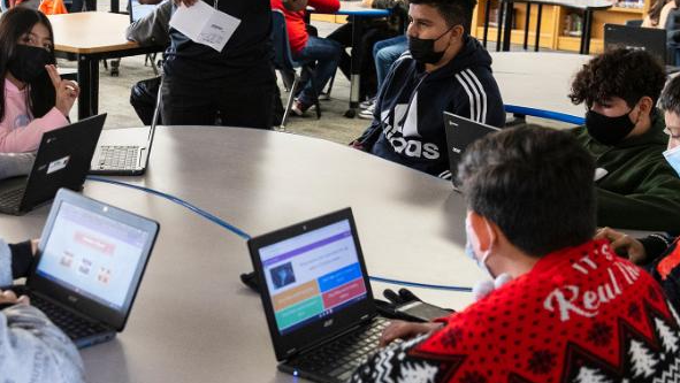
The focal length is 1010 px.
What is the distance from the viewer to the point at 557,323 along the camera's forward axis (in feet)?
4.30

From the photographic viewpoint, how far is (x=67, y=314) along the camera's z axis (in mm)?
1720

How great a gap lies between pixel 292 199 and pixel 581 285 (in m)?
1.27

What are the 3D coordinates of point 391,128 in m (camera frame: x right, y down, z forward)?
(0.16, -0.19, 3.11)

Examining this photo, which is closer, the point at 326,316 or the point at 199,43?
the point at 326,316

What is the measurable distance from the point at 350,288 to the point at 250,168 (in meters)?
1.13

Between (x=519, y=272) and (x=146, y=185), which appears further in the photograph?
(x=146, y=185)

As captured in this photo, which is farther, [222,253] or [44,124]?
[44,124]

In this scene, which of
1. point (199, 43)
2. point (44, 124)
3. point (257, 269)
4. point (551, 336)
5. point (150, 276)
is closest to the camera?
point (551, 336)

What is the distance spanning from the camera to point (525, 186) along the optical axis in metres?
1.40

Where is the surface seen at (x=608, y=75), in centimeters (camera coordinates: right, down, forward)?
(70, -31, 267)

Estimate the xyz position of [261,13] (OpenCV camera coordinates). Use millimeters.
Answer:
(-271, -618, 3486)

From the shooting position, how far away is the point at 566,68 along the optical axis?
4801 millimetres

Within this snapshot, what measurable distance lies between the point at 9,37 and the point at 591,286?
2028 mm

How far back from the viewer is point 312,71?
22.2 feet

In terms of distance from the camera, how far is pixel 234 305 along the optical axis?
6.02ft

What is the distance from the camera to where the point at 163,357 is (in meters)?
1.62

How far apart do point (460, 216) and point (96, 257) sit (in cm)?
103

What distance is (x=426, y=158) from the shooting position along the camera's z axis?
9.86ft

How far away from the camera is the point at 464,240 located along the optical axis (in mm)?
2275

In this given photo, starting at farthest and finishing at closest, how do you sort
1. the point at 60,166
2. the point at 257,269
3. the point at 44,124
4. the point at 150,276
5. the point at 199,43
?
the point at 199,43 → the point at 44,124 → the point at 60,166 → the point at 150,276 → the point at 257,269

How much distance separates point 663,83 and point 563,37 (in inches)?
316

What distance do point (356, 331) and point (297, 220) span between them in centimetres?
67
